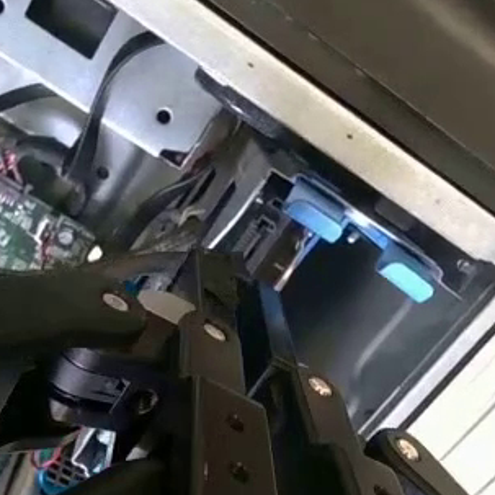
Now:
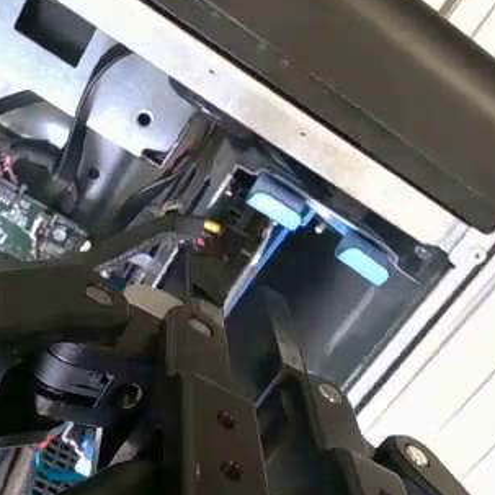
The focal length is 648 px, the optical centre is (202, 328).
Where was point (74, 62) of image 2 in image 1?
[89, 54]
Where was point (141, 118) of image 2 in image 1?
[160, 115]
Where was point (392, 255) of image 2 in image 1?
[437, 270]
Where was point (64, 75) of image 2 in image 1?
[78, 68]
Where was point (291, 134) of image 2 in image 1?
[336, 137]
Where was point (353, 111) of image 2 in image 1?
[406, 112]
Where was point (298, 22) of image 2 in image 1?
[350, 10]
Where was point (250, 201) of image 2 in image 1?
[287, 210]
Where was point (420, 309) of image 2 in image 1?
[468, 330]
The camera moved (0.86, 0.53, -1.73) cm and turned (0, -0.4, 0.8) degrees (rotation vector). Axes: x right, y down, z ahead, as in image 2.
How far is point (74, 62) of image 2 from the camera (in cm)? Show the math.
In image 1: (89, 54)
Lens distortion: small
Without the rotation = (89, 54) rotated by (0, 0.4, -0.8) degrees = (90, 56)
Shift in x = 90 - 74 = 16 px
Pixels from centre = 90 - 202 = -112 px
Depth = (focal length * move right - pixels from centre * move ahead) / shift = (648 * 0.86 - (-112) * (-1.73)) / 16 = (557.28 - 193.76) / 16 = 363.52 / 16 = 22.7 cm
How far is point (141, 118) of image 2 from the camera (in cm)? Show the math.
In image 1: (160, 115)
Lens distortion: small
Without the rotation = (160, 115) rotated by (0, 0.4, -0.8) degrees = (162, 116)
Shift in x = 162 - 141 = 21 px
Pixels from centre = 162 - 202 = -40 px
Depth = (focal length * move right - pixels from centre * move ahead) / shift = (648 * 0.86 - (-40) * (-1.73)) / 21 = (557.28 - 69.2) / 21 = 488.08 / 21 = 23.2 cm
